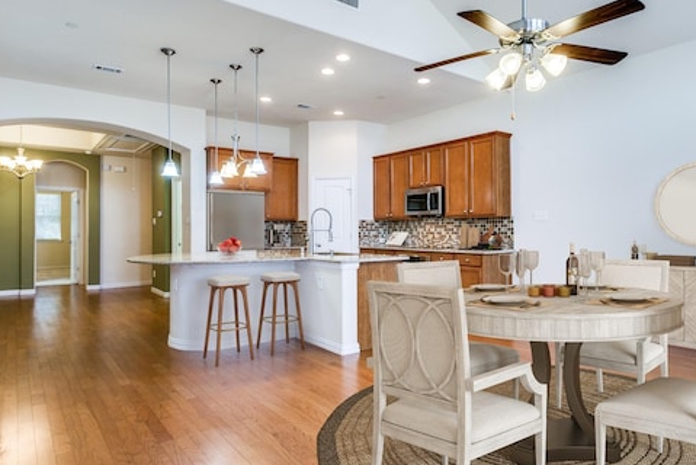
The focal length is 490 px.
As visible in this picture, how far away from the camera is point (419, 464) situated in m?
2.32

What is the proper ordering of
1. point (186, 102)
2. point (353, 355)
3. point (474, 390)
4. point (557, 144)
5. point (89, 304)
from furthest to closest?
1. point (89, 304)
2. point (186, 102)
3. point (557, 144)
4. point (353, 355)
5. point (474, 390)

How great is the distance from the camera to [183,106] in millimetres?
6805

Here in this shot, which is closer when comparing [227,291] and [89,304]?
[227,291]

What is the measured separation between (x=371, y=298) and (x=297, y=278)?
2.81m

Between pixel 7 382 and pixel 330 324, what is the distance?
2521 millimetres

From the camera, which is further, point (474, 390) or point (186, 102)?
point (186, 102)

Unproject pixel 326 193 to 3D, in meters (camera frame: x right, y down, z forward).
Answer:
(-0.33, -0.60, 7.68)

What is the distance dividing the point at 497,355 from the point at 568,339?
69cm

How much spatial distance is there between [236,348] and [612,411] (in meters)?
3.62

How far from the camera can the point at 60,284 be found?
35.4 feet

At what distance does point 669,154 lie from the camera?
4.54 m

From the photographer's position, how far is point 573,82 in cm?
534

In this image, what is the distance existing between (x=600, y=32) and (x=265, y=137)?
517 centimetres

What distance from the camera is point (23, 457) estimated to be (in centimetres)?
258

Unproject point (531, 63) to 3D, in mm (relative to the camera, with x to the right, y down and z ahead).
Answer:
(1130, -1044, 2950)

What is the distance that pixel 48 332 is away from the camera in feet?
19.1

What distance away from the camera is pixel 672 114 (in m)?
4.51

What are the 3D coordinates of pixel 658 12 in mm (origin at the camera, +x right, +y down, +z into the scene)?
(2741, -1941, 4141)

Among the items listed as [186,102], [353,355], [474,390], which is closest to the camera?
[474,390]

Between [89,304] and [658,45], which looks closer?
[658,45]

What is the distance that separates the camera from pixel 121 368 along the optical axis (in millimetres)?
4199

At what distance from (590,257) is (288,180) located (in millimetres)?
6076
